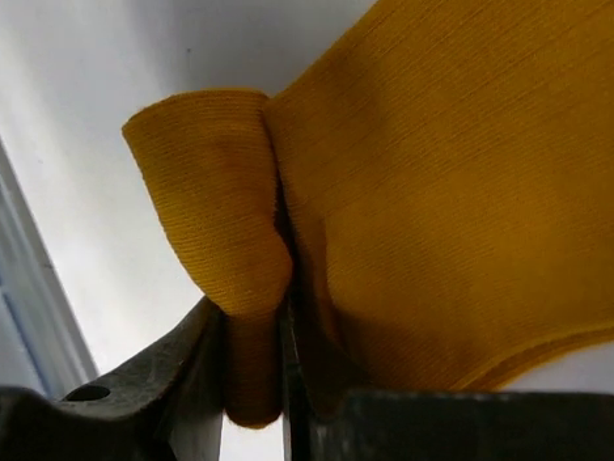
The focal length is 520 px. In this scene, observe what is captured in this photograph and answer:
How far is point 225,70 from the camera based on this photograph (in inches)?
5.52

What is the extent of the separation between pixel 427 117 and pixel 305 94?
0.030 m

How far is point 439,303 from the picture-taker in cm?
11.5

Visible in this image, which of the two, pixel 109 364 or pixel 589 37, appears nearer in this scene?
pixel 589 37

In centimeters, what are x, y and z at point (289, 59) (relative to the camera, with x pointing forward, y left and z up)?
(12.6, 0.4, 4.2)

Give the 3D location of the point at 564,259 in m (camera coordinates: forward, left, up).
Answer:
(0.097, -0.047, -0.005)

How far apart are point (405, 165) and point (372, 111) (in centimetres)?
1.3

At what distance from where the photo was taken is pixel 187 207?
117 mm

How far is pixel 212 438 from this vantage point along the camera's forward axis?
0.115 metres

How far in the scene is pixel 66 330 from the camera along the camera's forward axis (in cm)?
27.6

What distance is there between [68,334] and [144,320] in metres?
0.084

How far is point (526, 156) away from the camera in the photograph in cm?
9.5

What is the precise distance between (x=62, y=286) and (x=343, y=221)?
19.6cm

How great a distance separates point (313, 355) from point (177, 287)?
11.3 centimetres

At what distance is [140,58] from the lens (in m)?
0.160

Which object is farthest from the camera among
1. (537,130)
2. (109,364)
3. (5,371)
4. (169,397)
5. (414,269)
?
(5,371)

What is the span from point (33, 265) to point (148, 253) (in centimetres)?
11.2

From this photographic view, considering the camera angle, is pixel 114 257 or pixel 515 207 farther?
pixel 114 257

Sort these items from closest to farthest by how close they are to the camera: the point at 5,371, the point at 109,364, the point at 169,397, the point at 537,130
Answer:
the point at 169,397
the point at 537,130
the point at 109,364
the point at 5,371

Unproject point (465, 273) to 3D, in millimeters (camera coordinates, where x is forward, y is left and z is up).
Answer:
(109, -33, -9)

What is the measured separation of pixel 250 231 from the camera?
11.9cm

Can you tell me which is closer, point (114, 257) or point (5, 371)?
point (114, 257)

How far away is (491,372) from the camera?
113mm
